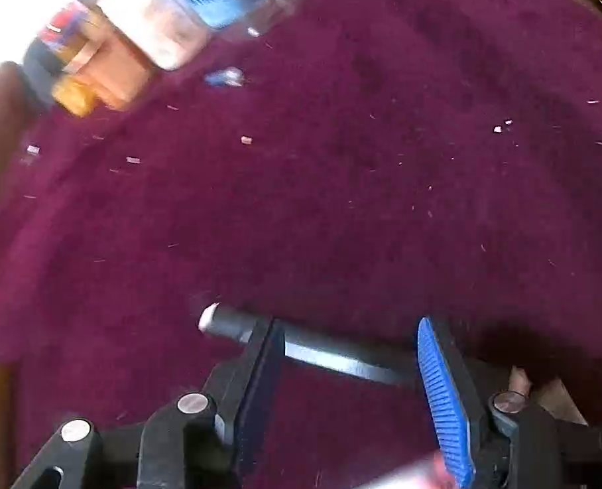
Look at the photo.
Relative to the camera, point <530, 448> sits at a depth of 6.0 cm.
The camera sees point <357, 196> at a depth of 19.9 cm.
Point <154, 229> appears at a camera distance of 28.3 cm.
